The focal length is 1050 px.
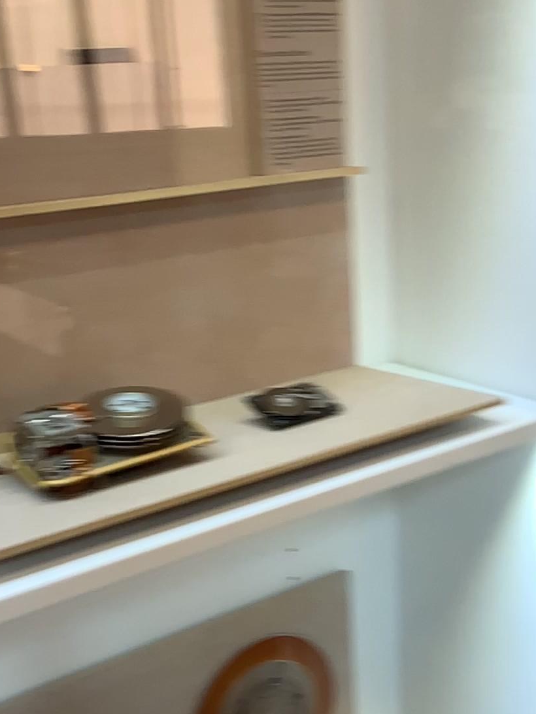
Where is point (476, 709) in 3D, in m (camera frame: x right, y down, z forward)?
(0.33, 0.56, 1.63)

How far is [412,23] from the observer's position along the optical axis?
1.47 meters

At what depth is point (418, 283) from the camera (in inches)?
61.7

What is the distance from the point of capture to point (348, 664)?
1697 mm

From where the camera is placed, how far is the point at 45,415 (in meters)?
1.12

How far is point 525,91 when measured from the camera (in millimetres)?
1345

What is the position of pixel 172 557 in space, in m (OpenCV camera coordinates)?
(-0.10, 0.21, 1.08)

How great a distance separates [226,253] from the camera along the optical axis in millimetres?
1410

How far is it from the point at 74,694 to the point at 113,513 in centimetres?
49

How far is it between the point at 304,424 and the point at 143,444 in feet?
0.71

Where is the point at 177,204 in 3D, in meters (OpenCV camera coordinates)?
(-0.12, -0.20, 1.37)

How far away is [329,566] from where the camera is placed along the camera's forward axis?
64.8 inches

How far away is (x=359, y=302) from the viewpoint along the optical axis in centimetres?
154

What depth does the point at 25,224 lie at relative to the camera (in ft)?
4.11
